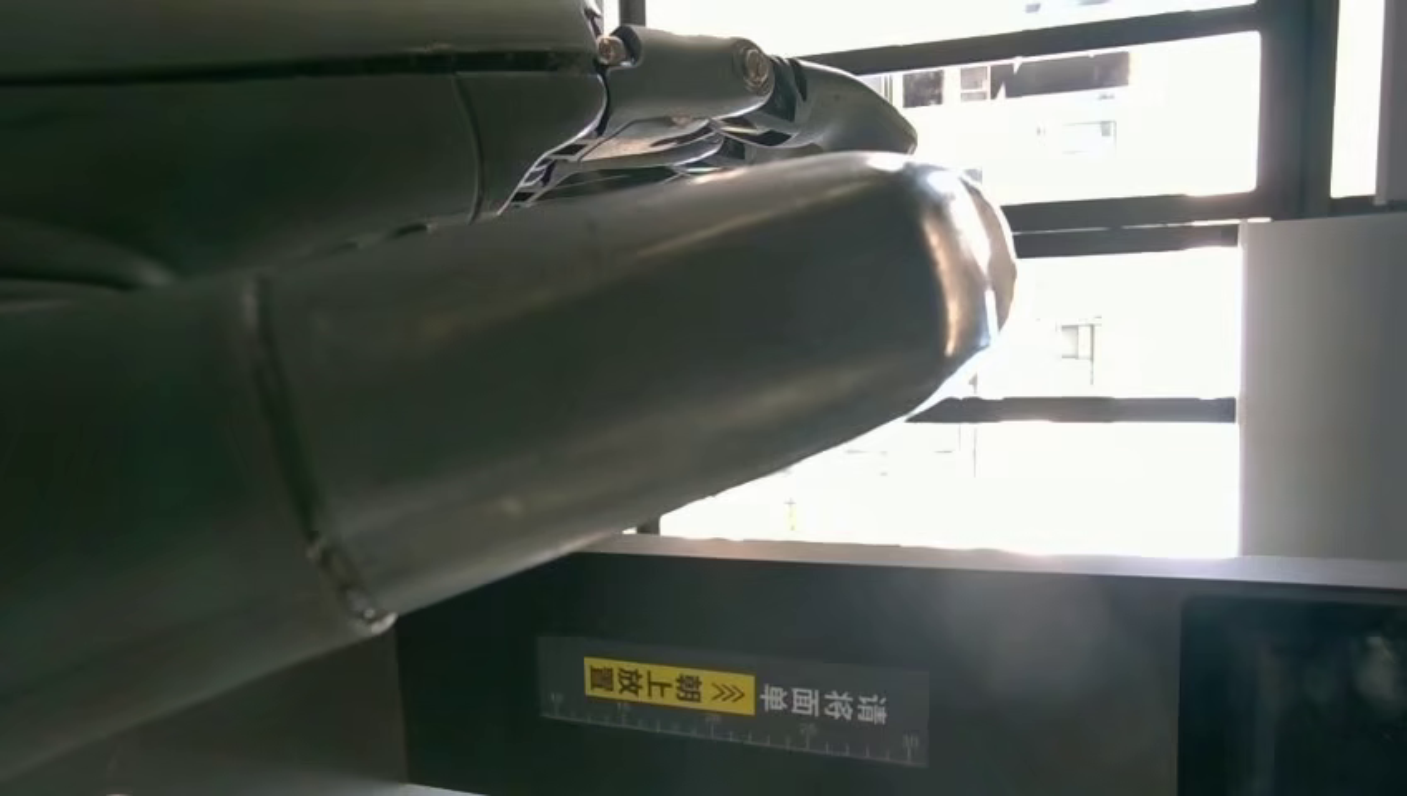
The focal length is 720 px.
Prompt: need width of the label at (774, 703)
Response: 47 mm

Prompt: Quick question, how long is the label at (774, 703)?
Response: 204 mm

